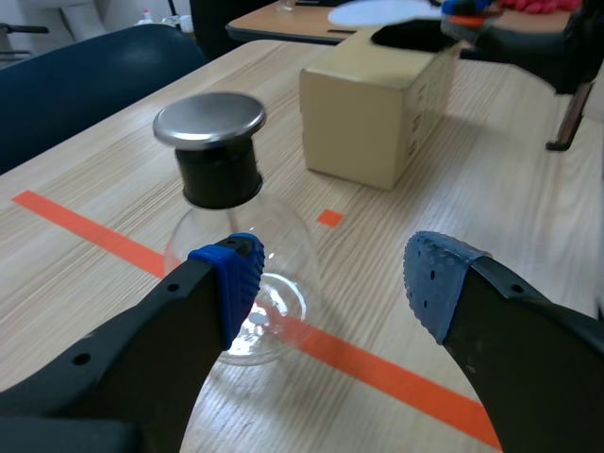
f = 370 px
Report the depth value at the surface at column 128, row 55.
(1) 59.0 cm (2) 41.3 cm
1
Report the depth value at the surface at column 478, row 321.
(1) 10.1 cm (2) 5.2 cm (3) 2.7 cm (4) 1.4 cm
1
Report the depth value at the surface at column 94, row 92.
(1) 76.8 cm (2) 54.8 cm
2
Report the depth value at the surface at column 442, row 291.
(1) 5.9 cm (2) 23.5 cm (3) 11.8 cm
3
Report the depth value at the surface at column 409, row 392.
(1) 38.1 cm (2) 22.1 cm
2
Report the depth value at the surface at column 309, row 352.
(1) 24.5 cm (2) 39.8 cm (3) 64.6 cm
1
